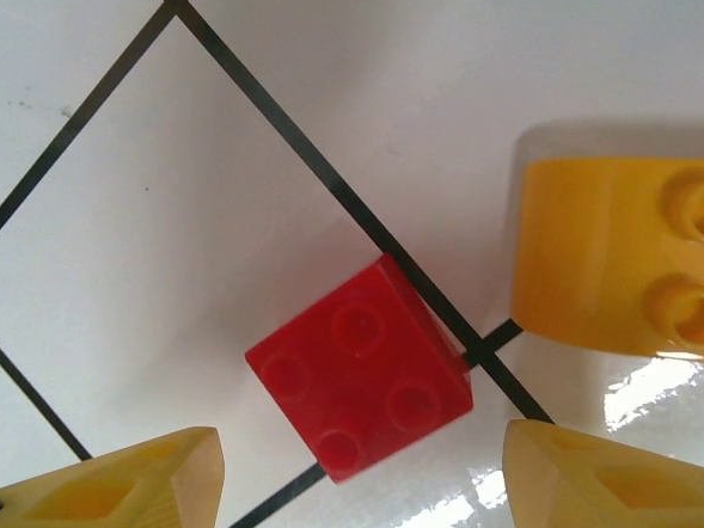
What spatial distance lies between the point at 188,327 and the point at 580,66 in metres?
0.100

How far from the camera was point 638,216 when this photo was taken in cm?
7.6

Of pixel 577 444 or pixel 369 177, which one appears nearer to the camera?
pixel 577 444

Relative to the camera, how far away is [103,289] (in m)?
0.116

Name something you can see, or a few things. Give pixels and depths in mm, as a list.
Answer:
- yellow-orange lego (619, 258): 78 mm
- red lego (360, 384): 85 mm

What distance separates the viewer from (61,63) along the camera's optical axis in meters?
0.110

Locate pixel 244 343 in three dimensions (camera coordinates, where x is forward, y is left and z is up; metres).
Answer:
(0.110, 0.025, -0.019)

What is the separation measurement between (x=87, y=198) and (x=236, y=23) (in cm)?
5.4

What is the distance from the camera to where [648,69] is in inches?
3.40

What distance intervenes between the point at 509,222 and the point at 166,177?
0.076 meters

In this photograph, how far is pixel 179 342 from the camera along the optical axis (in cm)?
11.4

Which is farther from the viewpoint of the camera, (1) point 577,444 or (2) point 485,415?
(2) point 485,415

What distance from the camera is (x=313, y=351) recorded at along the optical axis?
86 mm

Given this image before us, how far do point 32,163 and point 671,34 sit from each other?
0.140 meters

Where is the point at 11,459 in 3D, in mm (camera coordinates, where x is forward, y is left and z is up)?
(130, 96, -55)

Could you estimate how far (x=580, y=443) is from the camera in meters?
0.077

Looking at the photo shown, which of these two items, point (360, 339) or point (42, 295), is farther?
point (42, 295)

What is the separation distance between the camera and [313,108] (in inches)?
3.92
